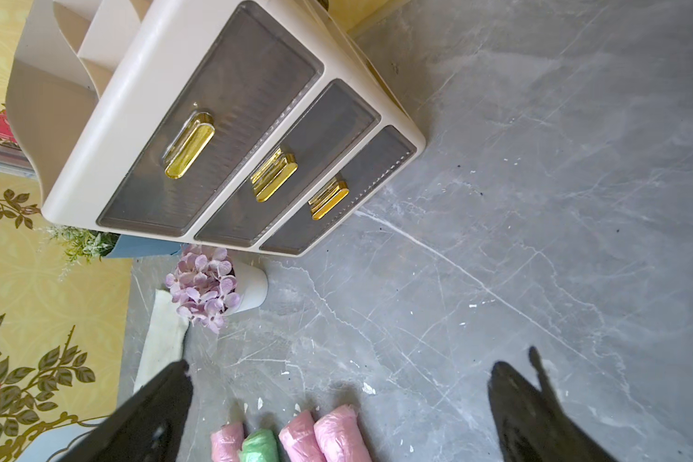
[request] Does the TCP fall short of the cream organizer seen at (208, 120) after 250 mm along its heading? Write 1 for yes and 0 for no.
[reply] 0
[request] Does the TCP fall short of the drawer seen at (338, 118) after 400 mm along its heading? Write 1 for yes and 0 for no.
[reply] 0
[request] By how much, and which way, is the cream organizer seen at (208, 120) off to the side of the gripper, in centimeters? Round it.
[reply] left by 8
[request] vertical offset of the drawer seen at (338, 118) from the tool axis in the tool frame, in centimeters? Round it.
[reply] up by 3
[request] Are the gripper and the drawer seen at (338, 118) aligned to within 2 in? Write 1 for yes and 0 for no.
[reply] 1
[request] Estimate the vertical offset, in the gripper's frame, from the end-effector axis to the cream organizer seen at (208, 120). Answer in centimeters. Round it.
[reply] up by 4
